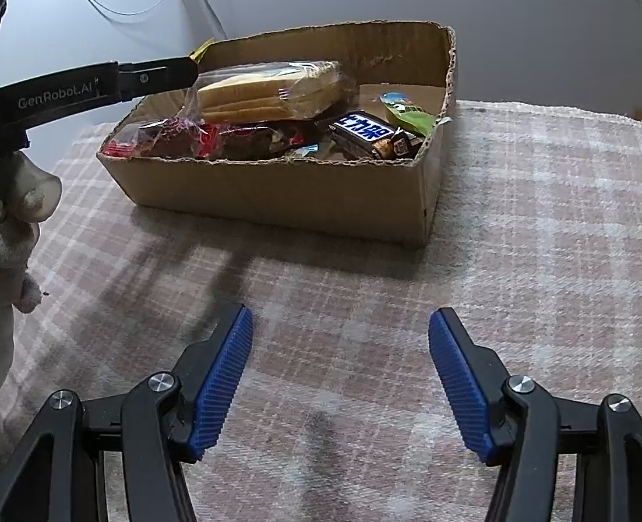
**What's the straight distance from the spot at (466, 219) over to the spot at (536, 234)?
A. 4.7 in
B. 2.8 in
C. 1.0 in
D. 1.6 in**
D

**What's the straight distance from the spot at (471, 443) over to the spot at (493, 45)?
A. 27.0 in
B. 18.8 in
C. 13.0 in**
A

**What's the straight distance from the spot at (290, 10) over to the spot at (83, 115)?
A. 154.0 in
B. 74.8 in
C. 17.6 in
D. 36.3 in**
C

